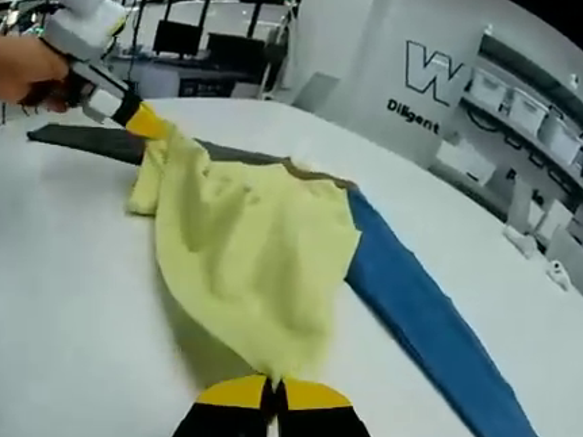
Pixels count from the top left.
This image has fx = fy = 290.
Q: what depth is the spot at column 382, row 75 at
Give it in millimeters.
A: 2373
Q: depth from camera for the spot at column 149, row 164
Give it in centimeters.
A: 26.7
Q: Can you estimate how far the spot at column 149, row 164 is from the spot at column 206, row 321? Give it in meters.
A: 0.189
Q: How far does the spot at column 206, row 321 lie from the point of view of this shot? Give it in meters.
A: 0.155
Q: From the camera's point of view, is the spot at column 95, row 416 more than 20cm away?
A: No.
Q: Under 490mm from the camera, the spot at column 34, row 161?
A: Yes.
